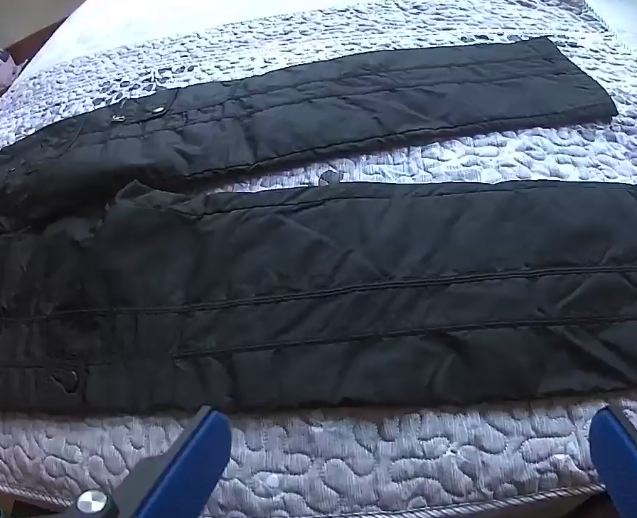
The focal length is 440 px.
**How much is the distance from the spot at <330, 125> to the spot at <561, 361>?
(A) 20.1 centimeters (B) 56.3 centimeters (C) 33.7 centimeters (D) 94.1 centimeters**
C

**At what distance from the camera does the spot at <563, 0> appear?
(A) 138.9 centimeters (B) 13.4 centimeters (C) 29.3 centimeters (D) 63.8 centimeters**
D

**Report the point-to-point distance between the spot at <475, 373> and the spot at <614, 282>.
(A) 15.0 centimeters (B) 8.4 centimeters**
A

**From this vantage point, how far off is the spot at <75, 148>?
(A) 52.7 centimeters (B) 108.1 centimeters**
A

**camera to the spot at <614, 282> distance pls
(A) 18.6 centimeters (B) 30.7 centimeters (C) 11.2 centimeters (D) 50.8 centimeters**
B

